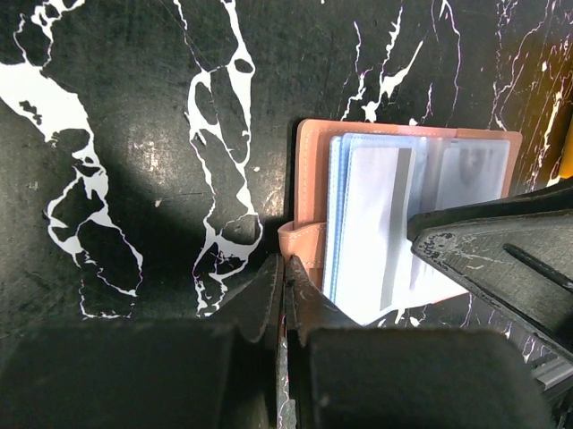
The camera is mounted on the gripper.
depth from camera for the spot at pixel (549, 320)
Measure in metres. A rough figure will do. 0.14 metres
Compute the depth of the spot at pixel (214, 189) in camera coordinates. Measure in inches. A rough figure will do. 5 inches
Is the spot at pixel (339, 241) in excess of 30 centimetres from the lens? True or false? false
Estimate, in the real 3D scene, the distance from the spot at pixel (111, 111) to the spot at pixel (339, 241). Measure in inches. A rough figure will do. 4 inches
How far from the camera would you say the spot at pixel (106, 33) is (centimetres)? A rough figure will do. 10 centimetres
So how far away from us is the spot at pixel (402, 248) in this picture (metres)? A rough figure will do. 0.19 metres
